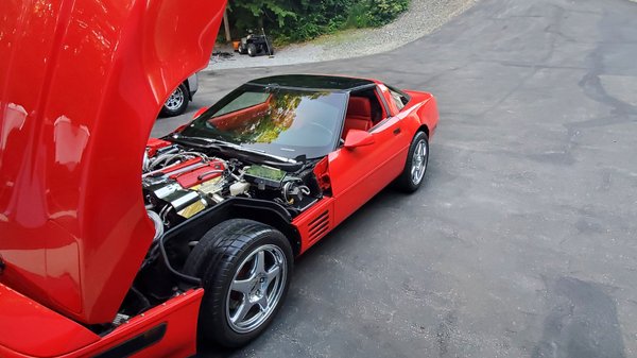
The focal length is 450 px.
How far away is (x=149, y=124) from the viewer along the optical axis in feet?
5.90

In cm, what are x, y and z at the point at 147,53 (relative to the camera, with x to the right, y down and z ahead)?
(-67, -49, 177)

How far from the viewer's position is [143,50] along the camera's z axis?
1.76 metres

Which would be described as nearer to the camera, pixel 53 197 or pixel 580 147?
pixel 53 197

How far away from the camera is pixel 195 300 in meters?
2.16

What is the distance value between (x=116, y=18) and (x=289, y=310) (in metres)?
2.00

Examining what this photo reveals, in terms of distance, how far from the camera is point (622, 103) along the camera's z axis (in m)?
7.61

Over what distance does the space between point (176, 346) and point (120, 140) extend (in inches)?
41.3

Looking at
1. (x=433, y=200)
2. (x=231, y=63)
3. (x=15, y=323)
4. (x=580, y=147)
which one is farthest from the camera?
(x=231, y=63)

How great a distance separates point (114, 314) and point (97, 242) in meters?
0.35

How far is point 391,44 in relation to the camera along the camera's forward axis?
16062 mm

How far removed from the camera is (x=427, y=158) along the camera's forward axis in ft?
16.0

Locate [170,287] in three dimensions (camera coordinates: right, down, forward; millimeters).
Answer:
(-761, 557, 2314)

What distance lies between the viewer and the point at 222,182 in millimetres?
3049

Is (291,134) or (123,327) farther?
(291,134)

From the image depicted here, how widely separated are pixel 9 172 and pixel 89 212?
56 centimetres

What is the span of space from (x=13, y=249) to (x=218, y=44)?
56.1ft

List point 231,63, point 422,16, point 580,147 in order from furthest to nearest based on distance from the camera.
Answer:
point 422,16 → point 231,63 → point 580,147

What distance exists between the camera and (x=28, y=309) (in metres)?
1.84

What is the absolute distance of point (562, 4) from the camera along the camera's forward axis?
58.3 feet

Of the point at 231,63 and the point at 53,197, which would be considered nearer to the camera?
the point at 53,197

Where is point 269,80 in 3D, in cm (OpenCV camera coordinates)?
(-47, -95, 433)

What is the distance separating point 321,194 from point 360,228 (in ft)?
2.65
